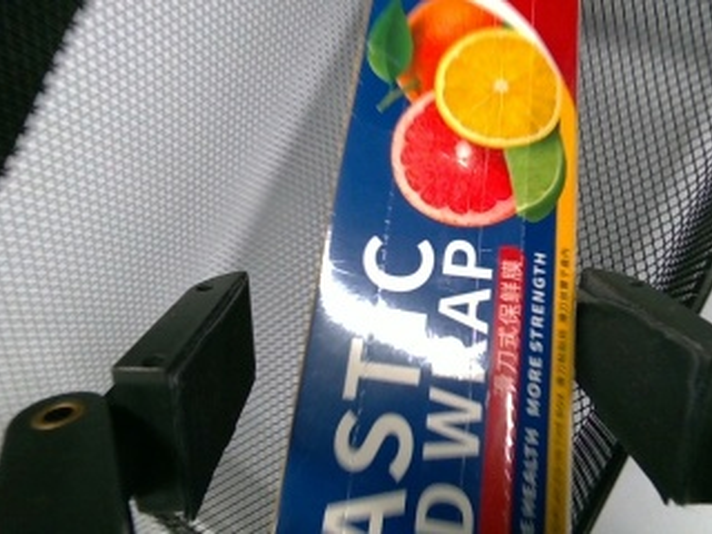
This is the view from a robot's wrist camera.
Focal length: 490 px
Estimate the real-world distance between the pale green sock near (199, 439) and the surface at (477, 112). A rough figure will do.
not visible
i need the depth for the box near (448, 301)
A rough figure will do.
0.09 meters
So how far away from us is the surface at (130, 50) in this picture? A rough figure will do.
0.23 meters
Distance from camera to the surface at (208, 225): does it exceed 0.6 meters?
no
